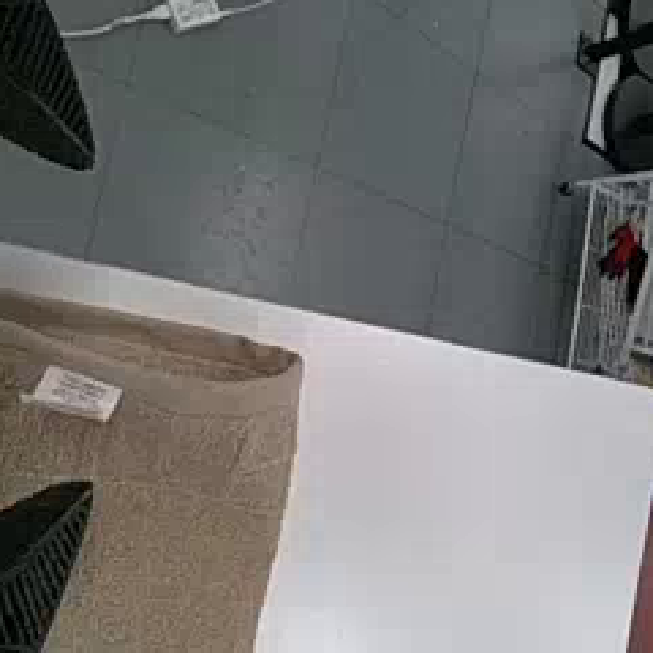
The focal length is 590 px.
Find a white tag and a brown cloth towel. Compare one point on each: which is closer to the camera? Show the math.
White tag: pixel (77, 395), depth ≈ 24.0 cm
Brown cloth towel: pixel (186, 461), depth ≈ 26.8 cm
Compare the depths: 24.0 < 26.8
Closer: white tag
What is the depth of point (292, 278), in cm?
124.4
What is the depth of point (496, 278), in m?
1.606
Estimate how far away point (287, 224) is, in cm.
123.0
